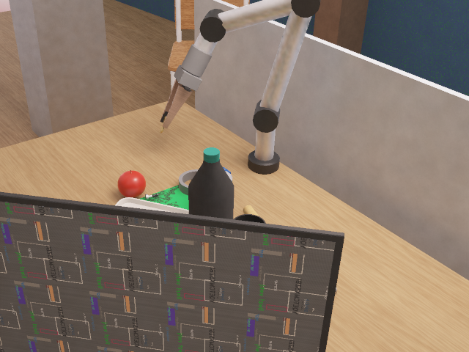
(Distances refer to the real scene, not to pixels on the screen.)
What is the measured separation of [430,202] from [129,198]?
733 millimetres

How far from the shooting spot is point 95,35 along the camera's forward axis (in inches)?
115.27

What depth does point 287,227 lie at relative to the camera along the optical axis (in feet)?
2.136

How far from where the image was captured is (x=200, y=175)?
1.064 m

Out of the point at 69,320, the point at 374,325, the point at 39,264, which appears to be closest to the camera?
the point at 39,264

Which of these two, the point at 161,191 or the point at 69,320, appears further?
the point at 161,191

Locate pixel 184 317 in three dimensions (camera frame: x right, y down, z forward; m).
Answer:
(-0.066, 0.184, 0.748)

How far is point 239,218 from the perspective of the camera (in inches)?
48.03

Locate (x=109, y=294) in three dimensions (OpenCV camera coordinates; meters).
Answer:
(-0.163, 0.155, 0.748)

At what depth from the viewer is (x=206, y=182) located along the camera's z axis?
1.057 meters

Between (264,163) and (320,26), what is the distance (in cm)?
237.4

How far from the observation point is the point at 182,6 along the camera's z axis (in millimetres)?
3211

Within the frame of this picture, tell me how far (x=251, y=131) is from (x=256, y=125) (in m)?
0.333

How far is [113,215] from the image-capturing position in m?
0.677

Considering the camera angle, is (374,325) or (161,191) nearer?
(374,325)

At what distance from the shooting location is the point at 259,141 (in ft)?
5.091

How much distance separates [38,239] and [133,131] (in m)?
1.082

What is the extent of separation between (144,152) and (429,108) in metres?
0.804

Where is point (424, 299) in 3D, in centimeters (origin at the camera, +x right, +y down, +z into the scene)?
(39.4, 25.6, 118.8)

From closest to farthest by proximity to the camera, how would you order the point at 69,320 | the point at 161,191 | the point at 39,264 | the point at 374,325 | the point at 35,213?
the point at 35,213, the point at 39,264, the point at 69,320, the point at 374,325, the point at 161,191

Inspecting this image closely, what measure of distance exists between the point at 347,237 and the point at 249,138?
24.31 inches

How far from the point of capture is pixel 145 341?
0.785 metres

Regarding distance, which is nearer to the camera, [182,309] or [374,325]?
[182,309]
